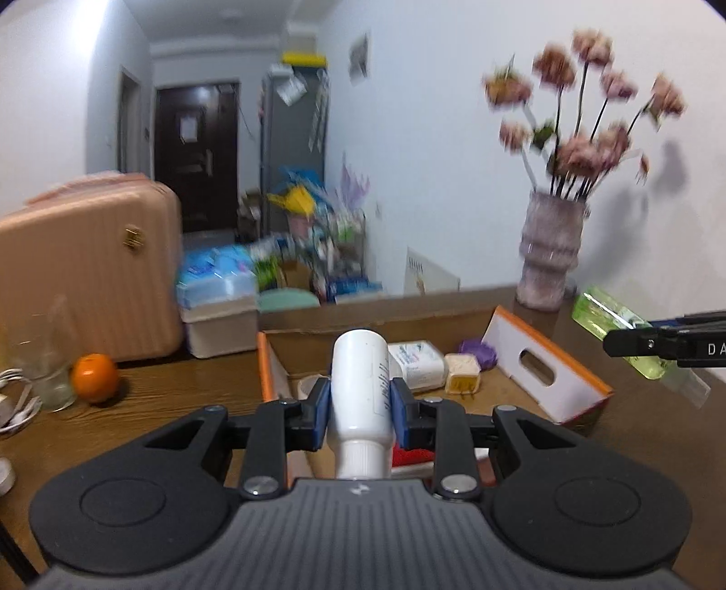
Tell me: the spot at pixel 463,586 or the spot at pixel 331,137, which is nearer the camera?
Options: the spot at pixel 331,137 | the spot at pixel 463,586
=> the spot at pixel 463,586
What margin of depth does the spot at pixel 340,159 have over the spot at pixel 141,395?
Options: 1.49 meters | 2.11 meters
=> 2.11 meters
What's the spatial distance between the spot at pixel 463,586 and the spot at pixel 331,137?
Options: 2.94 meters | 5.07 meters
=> 2.94 meters
